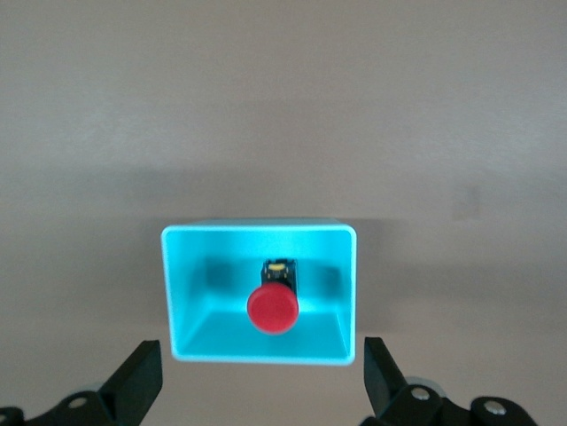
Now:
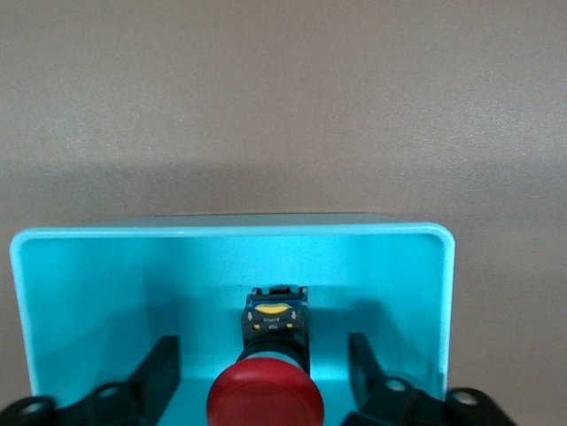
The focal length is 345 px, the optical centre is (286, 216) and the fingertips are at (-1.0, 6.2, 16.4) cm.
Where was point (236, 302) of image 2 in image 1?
[257, 267]
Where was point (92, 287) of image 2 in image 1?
[186, 256]
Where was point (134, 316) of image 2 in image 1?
[201, 273]
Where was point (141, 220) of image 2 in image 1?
[211, 220]
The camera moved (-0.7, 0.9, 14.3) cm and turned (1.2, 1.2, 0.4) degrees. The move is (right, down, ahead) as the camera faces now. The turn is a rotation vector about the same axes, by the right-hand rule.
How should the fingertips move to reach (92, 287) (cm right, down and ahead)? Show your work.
Same point in image 1: (186, 256)
Lens distortion: small
With the camera's turn undone = (186, 256) rotated by (-1.2, -1.2, -0.4) degrees = (178, 264)
Disparity in x = 178 - 92 = 86 px
Pixels from centre = 178 - 286 = -108 px
Depth = (focal length * move right - pixels from centre * move ahead) / disparity = (345 * (-0.7) - (-108) * 14.3) / 86 = (-241.5 - (-1544.4)) / 86 = 1302.9 / 86 = 15.2 cm
Right of the camera = (x - centre x) * depth / focal length = (92 - 286) * 15.2 / 345 = -8.5 cm
Down from the camera = (y - centre y) * depth / focal length = (287 - 216) * 15.2 / 345 = 3.1 cm
Offset = (right, down, depth) - fingertips = (-8.5, 3.1, 15.2) - (-1.0, 6.2, 16.4) = (-7.5, -3.1, -1.2) cm
Is that point where the fingertips would close? no
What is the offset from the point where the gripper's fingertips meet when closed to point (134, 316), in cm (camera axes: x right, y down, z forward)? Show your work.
Same point in image 1: (201, 273)
Lens distortion: small
With the camera's turn undone = (201, 273) rotated by (-1.2, -1.2, -0.4) degrees = (193, 281)
Disparity in x = 193 - 134 = 59 px
Pixels from centre = 193 - 286 = -93 px
Depth = (focal length * move right - pixels from centre * move ahead) / disparity = (345 * (-0.7) - (-93) * 14.3) / 59 = (-241.5 - (-1329.9)) / 59 = 1088.4 / 59 = 18.4 cm
Right of the camera = (x - centre x) * depth / focal length = (134 - 286) * 18.4 / 345 = -8.1 cm
Down from the camera = (y - centre y) * depth / focal length = (316 - 216) * 18.4 / 345 = 5.3 cm
Offset = (right, down, depth) - fingertips = (-8.1, 5.3, 18.4) - (-1.0, 6.2, 16.4) = (-7.1, -0.9, 2.0) cm
Is that point where the fingertips would close? no
